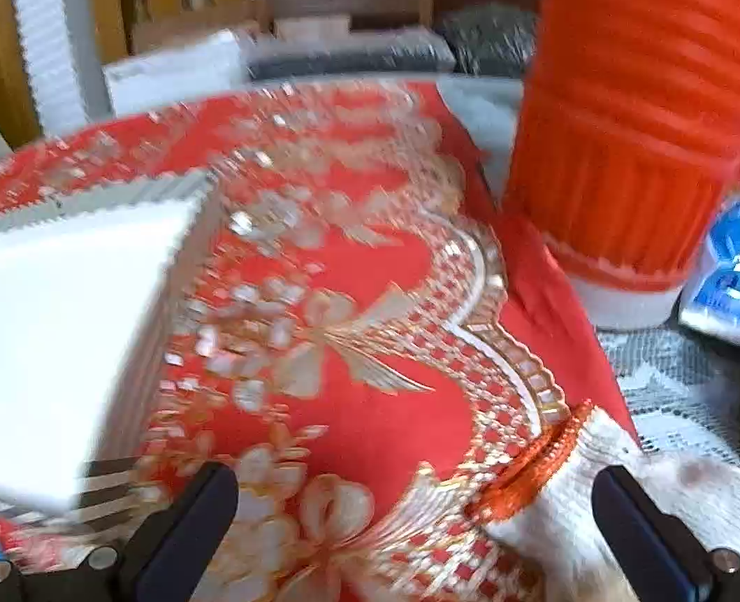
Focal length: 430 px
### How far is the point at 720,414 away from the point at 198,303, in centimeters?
Approximately 29.1 centimeters

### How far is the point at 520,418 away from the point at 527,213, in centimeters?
Approximately 10.7 centimeters

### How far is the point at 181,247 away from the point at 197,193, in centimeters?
Approximately 8.5 centimeters

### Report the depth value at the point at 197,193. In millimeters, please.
Approximately 277 millimeters

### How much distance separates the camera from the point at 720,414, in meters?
Approximately 0.164 meters

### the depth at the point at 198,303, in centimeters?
Approximately 22.3 centimeters

